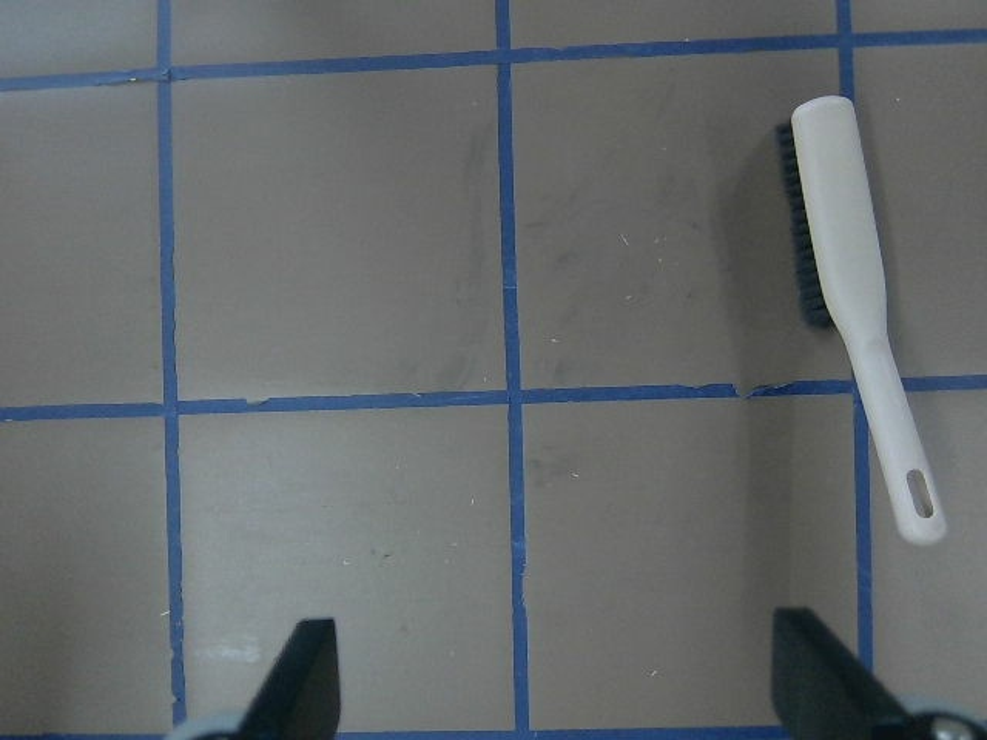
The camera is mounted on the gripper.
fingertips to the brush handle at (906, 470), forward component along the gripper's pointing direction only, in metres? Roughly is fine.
About 0.25 m

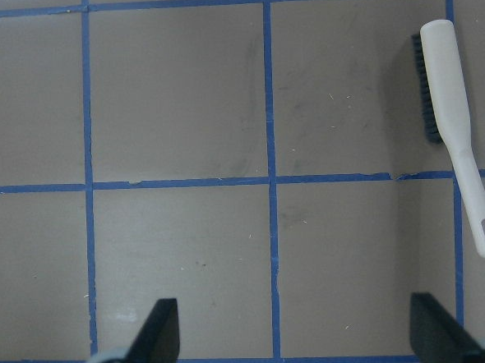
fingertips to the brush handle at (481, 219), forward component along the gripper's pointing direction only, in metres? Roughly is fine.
About 0.25 m

